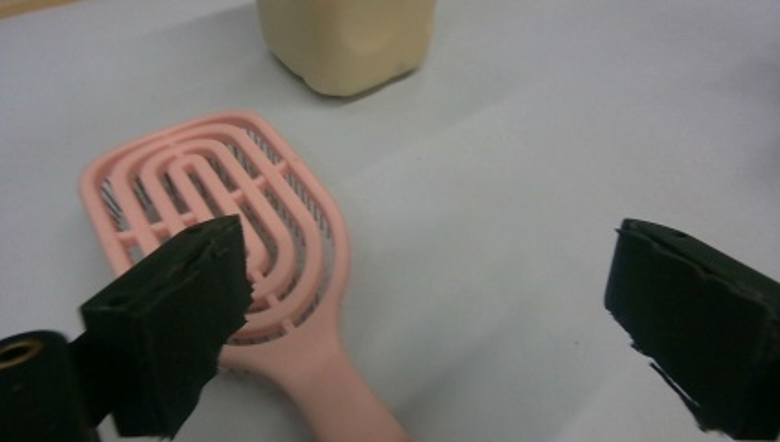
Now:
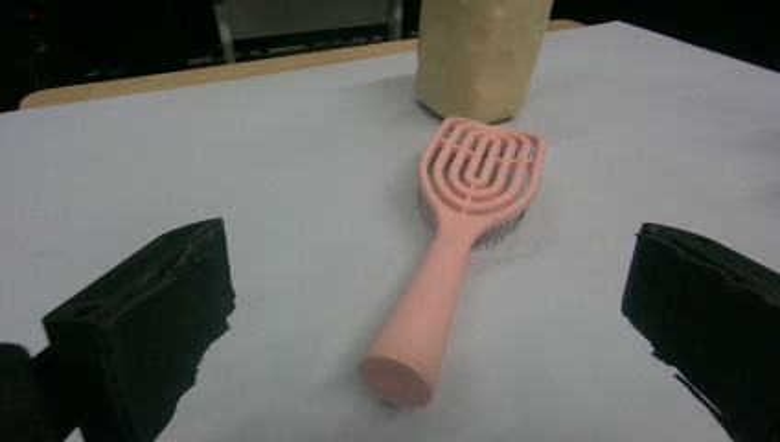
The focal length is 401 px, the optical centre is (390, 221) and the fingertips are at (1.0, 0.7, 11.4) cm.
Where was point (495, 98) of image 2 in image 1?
[378, 50]
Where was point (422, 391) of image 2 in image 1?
out of view
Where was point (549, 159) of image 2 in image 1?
[463, 143]
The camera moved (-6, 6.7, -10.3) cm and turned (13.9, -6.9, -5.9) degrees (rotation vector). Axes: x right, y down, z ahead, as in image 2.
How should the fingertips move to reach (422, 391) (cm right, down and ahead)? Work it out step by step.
In image 1: out of view, so can't triangulate
Depth ≈ 15.0 cm
Right of the camera = (x - centre x) * depth / focal length = (422 - 390) * 15.0 / 401 = 1.2 cm
Down from the camera = (y - centre y) * depth / focal length = (391 - 221) * 15.0 / 401 = 6.4 cm
From the fingertips = (right, down, depth) - fingertips = (1.2, 6.4, 15.0) - (1.0, 0.7, 11.4) = (0.2, 5.7, 3.6) cm
Would closing now pinch that exact spot? no
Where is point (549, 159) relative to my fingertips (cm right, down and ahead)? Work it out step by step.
In image 1: (463, 143)
Lens distortion: small
With the camera's turn undone = (463, 143) rotated by (-13.9, 6.9, 5.9) degrees = (516, 251)
Disparity in y = 251 - 159 = 92 px
Pixels from centre = 251 - 221 = 30 px
Depth = (focal length * move down - pixels from centre * move ahead) / disparity = (401 * 6.7 - 30 * (-10.3)) / 92 = (2686.7 - (-309)) / 92 = 2995.7 / 92 = 32.6 cm
Right of the camera = (x - centre x) * depth / focal length = (549 - 390) * 32.6 / 401 = 12.9 cm
Down from the camera = (y - centre y) * depth / focal length = (159 - 221) * 32.6 / 401 = -5.0 cm
From the fingertips = (right, down, depth) - fingertips = (12.9, -5.0, 32.6) - (1.0, 0.7, 11.4) = (11.9, -5.7, 21.2) cm
Would closing now pinch that exact spot? no
